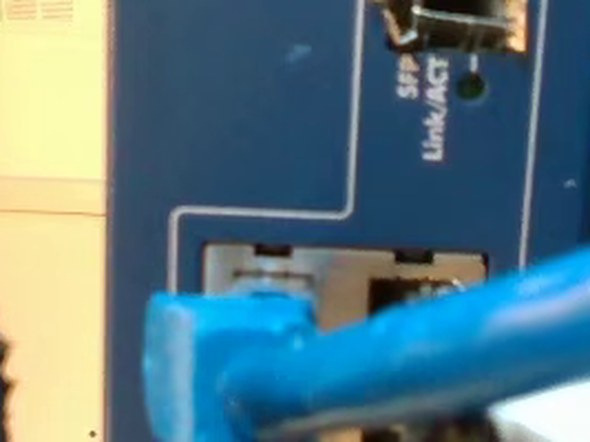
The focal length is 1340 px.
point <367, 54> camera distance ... 4.6 in
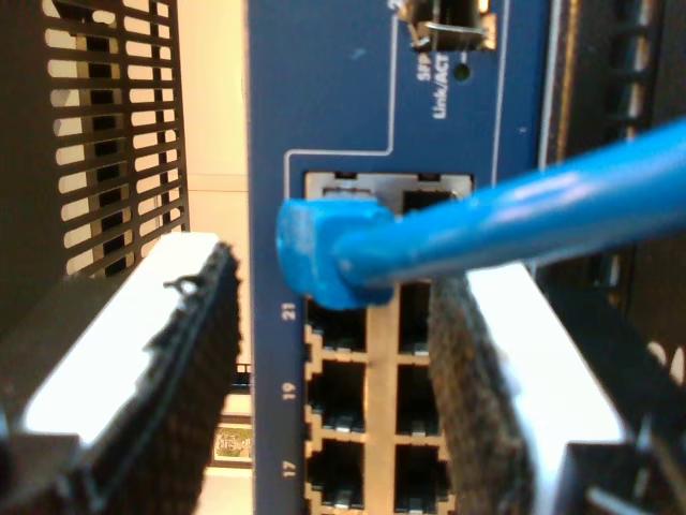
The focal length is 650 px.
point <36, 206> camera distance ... 12.1 in
